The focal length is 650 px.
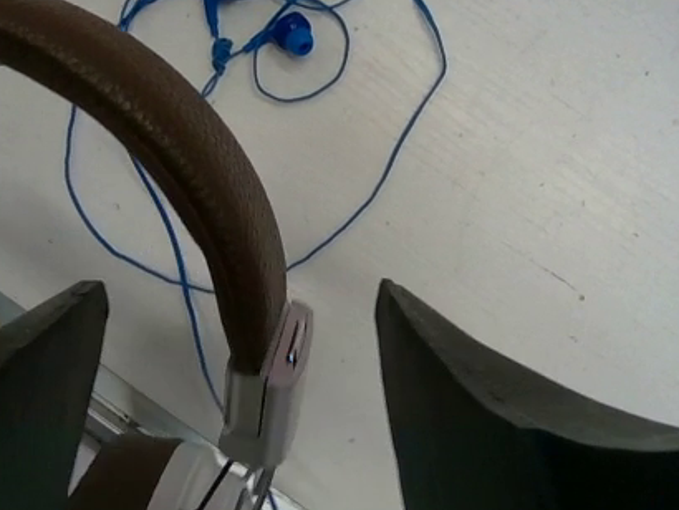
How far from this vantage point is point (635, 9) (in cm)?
28.0

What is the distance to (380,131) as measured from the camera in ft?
0.950

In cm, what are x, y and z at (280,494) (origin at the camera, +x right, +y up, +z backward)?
(-2.9, -11.4, -31.4)

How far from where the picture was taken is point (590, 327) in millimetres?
299

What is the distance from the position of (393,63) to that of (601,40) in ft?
0.287

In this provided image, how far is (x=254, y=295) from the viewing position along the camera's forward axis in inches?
4.95

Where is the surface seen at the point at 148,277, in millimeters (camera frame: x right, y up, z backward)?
(-91, -11, -301)

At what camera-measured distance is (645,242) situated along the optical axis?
11.57 inches

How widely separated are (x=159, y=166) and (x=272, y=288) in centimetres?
3.5

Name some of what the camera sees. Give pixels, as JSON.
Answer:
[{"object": "thin blue cord", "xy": [290, 32]}]

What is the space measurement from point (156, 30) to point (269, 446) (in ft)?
0.705

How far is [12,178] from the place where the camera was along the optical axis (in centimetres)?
29.5

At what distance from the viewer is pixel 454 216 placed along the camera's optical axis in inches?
11.58

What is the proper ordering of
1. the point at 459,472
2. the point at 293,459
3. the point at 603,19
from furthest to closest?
the point at 293,459, the point at 603,19, the point at 459,472

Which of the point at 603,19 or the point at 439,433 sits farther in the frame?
the point at 603,19

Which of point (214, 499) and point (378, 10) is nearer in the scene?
point (214, 499)

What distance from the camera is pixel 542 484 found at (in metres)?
0.068
